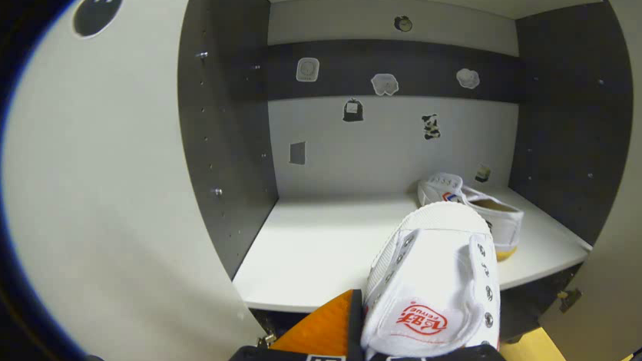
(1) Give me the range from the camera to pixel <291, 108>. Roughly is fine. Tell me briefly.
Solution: 41 cm from the camera.
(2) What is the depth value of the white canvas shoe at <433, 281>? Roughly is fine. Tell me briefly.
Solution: 11 cm from the camera.
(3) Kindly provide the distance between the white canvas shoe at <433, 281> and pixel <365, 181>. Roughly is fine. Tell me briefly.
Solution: Close to 36 cm.
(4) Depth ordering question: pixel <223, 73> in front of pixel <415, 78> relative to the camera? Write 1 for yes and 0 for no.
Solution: 1
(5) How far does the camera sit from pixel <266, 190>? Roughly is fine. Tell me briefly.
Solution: Estimated at 42 cm.
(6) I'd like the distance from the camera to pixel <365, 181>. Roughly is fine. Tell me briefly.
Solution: About 46 cm from the camera.
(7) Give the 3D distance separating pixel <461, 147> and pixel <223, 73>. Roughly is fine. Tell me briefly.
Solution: I'd say 42 cm.
